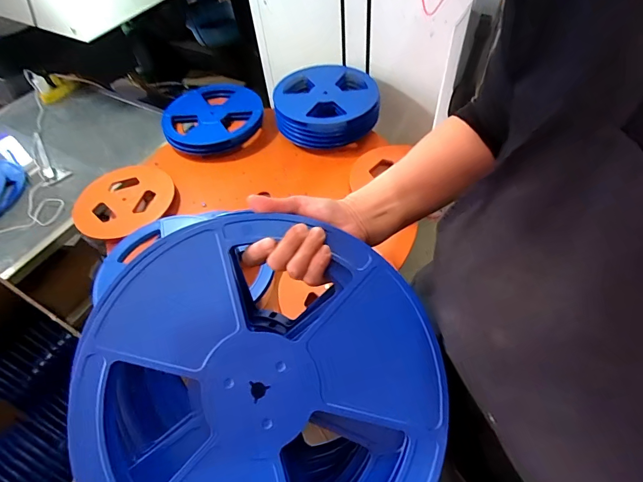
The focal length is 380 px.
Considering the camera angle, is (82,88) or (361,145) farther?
(82,88)

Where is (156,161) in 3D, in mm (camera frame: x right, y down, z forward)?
(-502, -241, 1145)

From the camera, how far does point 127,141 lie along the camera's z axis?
144.3cm

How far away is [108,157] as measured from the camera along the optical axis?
147.2 cm

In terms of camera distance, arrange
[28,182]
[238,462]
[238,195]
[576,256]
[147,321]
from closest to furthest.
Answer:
1. [576,256]
2. [238,462]
3. [147,321]
4. [238,195]
5. [28,182]

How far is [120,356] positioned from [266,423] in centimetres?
14.6

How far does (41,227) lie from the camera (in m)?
1.08

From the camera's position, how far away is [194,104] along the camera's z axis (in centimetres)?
121.5

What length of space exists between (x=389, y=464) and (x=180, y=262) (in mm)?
270

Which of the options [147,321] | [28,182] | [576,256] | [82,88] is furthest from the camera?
[82,88]

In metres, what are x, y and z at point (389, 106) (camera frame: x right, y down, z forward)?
(0.227, -0.448, 1.251)

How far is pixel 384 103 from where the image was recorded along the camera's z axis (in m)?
1.26

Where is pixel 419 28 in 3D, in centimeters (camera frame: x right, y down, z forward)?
(28.5, -62.1, 109.5)

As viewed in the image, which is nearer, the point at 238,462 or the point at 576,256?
the point at 576,256

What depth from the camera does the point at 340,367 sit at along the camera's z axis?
0.35 meters

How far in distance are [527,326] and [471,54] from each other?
2.499 feet

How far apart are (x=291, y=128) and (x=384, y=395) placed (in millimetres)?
873

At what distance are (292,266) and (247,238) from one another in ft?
0.18

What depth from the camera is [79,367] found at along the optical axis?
34.0 centimetres

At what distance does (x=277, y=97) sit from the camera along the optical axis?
1115 millimetres

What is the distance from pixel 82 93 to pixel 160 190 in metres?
0.79

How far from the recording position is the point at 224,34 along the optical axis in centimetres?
204.5

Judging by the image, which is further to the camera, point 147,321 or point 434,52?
point 434,52
